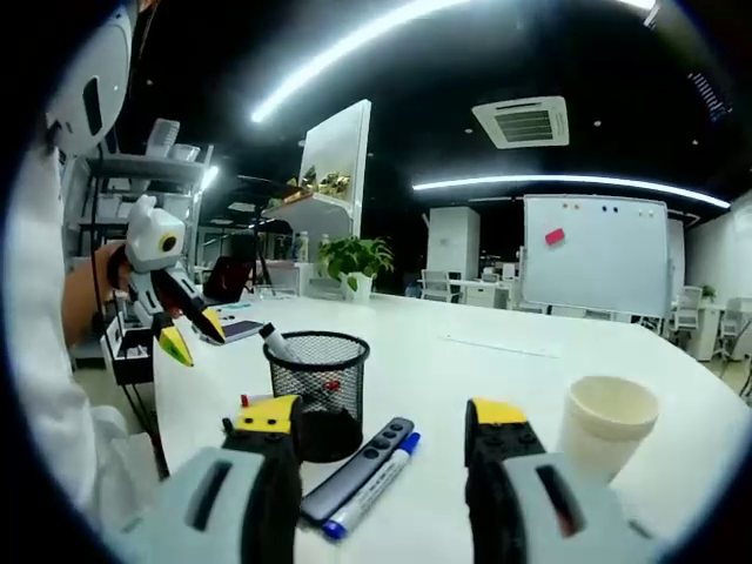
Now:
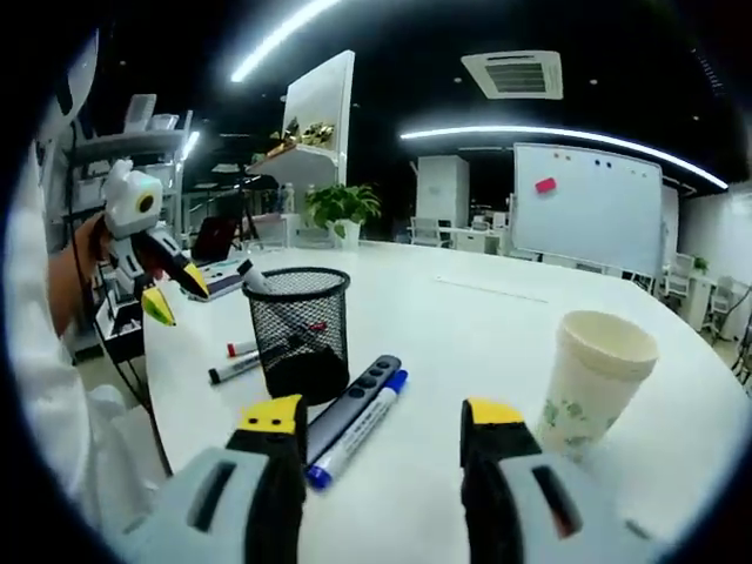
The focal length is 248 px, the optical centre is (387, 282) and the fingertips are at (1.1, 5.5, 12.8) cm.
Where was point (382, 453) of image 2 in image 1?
[395, 509]
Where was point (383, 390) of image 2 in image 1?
[396, 452]
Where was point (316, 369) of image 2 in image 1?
[330, 428]
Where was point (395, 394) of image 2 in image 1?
[408, 455]
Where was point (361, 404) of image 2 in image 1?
[375, 464]
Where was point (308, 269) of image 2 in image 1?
[327, 333]
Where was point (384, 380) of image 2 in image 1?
[398, 442]
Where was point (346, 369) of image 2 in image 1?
[359, 429]
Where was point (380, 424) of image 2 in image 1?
[393, 484]
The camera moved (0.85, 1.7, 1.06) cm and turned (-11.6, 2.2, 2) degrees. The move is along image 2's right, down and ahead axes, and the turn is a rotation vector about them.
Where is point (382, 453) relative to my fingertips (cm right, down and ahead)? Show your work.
In image 1: (395, 509)
Lens distortion: too large to triangulate
Depth ≈ 13.8 cm
Right of the camera ≈ -0.3 cm
Down from the camera ≈ 11.5 cm
From the fingertips = (right, down, depth) - fingertips = (-0.3, 11.5, 13.8) - (1.1, 5.5, 12.8) = (-1.4, 6.0, 1.0) cm
Between the fingers? no
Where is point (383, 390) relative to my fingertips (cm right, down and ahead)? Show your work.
In image 1: (396, 452)
Lens distortion: too large to triangulate
Depth ≈ 18.7 cm
Right of the camera ≈ -0.3 cm
Down from the camera ≈ 8.8 cm
From the fingertips = (right, down, depth) - fingertips = (-0.3, 8.8, 18.7) - (1.1, 5.5, 12.8) = (-1.4, 3.3, 5.9) cm
Between the fingers? no
